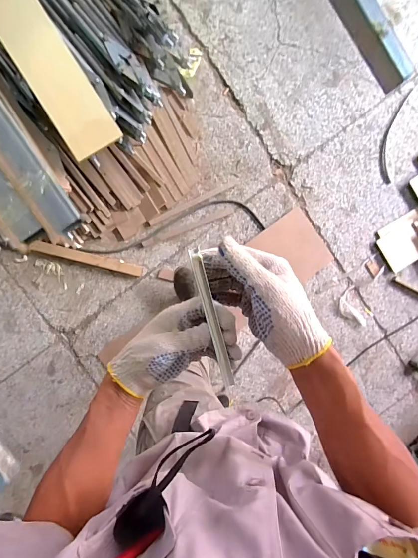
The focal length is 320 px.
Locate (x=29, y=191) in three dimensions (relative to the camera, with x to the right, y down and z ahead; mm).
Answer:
(-301, -139, 558)

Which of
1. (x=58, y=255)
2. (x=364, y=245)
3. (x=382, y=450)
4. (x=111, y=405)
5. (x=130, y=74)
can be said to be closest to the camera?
(x=382, y=450)

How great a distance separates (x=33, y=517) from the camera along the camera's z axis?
316 mm

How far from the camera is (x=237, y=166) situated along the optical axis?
4.994 feet

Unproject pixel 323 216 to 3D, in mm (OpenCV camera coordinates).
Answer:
(519, -267, 1549)

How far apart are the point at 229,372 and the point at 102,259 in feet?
3.943

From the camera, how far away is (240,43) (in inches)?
61.49

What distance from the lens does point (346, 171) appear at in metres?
1.578

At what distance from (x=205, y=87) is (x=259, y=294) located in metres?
1.470

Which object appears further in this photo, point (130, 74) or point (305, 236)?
point (305, 236)

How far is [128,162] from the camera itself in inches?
55.90

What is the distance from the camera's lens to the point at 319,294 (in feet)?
4.974

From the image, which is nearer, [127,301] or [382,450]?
[382,450]

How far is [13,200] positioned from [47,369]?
42.80 inches

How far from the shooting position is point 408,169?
1589mm

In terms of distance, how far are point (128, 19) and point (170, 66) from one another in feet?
0.634

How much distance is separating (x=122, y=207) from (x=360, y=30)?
1.031m

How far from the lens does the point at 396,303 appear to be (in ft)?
5.112

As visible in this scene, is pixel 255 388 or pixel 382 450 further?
pixel 255 388

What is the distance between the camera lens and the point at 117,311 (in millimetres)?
1437

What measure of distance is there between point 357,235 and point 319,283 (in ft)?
0.924

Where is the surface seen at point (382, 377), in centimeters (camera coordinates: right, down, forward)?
(84.1, 48.8, 153.3)

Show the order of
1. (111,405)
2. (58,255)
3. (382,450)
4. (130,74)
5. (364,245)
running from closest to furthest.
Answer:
(382,450)
(111,405)
(130,74)
(58,255)
(364,245)
